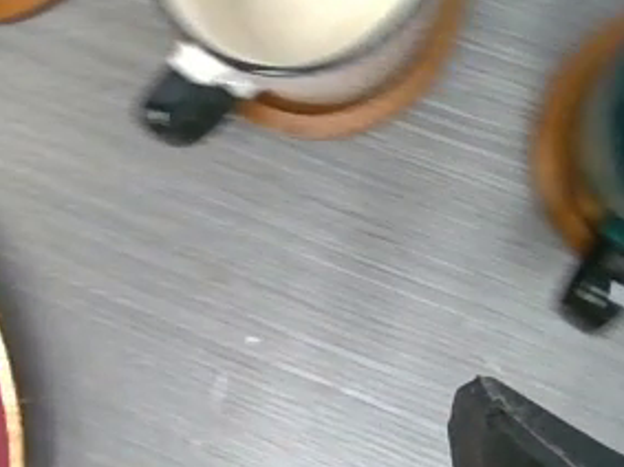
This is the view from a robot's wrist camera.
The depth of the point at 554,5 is 15 inches.
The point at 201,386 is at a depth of 15 inches.
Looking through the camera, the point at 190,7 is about 11 inches away.
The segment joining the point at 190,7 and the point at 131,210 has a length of 5 inches.
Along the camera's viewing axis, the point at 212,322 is 15 inches out.
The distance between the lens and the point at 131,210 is 15 inches.
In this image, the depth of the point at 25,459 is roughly 16 inches.
